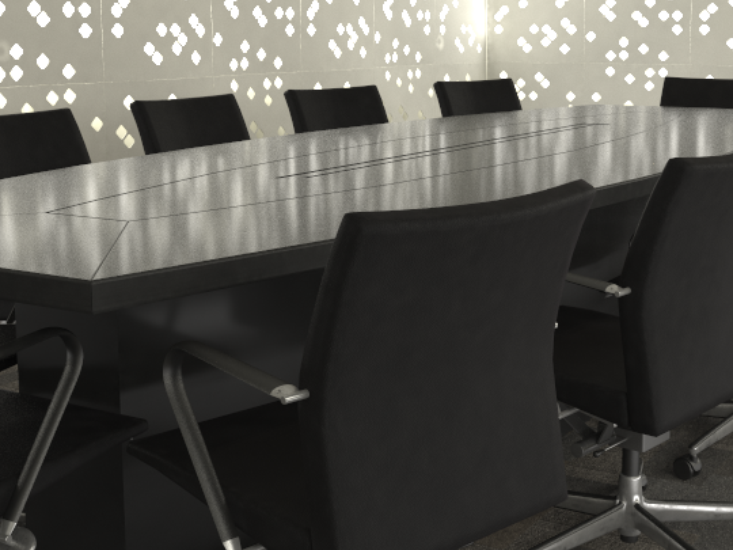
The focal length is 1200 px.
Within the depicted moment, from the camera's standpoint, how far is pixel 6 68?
398 centimetres

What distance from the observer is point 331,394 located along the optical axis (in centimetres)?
137

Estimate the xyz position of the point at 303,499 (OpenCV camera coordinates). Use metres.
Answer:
(-0.08, 0.27, 1.51)

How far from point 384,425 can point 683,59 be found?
5171 millimetres

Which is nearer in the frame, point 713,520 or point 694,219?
point 694,219

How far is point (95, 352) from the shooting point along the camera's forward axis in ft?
6.21

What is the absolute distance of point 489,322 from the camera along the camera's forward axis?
148 cm

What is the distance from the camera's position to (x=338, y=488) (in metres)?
1.39

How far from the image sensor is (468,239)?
137 cm

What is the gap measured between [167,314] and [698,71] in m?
4.80

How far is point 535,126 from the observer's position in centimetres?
357

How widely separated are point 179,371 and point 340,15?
415 centimetres

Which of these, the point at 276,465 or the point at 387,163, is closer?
the point at 276,465

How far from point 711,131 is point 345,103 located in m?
1.24

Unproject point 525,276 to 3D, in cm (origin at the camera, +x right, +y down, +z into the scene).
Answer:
(20, 0, 150)

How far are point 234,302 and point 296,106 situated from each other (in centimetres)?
191

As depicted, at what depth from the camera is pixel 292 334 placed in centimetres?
210

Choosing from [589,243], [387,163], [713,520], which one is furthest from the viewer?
[589,243]

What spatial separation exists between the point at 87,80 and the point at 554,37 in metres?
3.21

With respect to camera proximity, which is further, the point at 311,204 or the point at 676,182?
the point at 311,204

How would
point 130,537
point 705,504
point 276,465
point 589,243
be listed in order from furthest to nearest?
point 589,243, point 705,504, point 130,537, point 276,465

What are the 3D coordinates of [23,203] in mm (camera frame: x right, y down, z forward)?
(-582, -124, 2089)

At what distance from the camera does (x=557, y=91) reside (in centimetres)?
656
